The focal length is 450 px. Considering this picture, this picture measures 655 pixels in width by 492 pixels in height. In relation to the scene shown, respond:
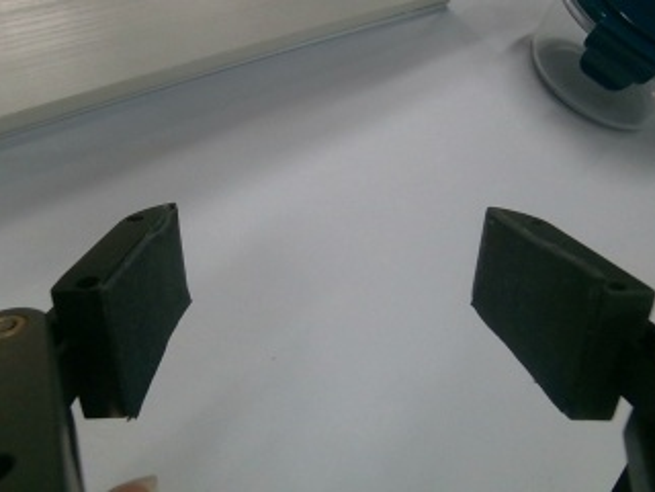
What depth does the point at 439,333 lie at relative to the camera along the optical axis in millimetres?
221

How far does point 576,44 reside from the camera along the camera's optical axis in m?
0.417

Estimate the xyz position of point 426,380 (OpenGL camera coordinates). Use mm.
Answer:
(45, -61, -206)

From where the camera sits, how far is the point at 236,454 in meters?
0.163

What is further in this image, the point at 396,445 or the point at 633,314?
the point at 396,445

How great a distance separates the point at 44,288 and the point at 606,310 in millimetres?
186

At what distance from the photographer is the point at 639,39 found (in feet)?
1.079

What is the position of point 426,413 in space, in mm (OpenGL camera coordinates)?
(43, -73, -197)

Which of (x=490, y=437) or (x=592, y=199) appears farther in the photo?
(x=592, y=199)

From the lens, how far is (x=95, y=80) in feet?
0.705

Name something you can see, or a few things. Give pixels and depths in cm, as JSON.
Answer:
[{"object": "container", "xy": [635, 62], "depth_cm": 33.8}]

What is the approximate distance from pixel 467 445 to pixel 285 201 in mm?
142

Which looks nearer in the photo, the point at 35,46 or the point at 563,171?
the point at 35,46

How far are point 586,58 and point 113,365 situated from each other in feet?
1.350

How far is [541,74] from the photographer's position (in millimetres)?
383

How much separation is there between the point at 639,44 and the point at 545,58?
0.076 metres

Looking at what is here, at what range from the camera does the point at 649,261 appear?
0.303 metres

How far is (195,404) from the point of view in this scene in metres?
0.167
